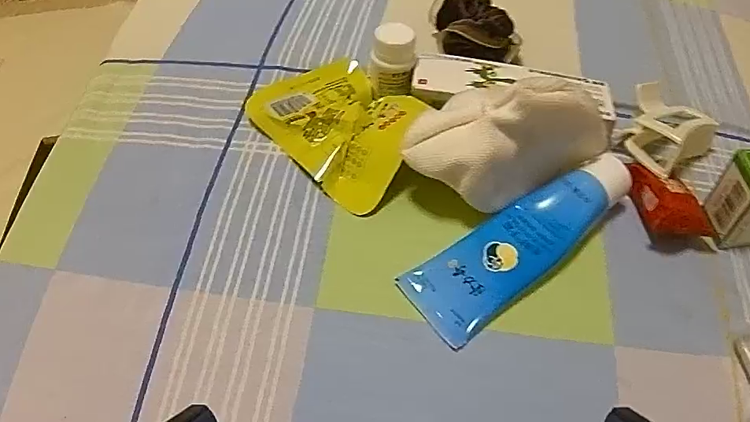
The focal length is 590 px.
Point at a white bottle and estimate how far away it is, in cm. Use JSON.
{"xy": [392, 63], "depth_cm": 33.7}
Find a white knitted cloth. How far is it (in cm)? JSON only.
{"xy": [496, 141], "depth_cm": 27.6}
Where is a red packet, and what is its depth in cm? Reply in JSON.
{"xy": [667, 209], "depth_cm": 29.9}
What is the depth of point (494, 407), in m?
0.26
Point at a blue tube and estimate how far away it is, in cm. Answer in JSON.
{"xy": [462, 286], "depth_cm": 28.7}
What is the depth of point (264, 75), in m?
0.37
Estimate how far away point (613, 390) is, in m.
0.27
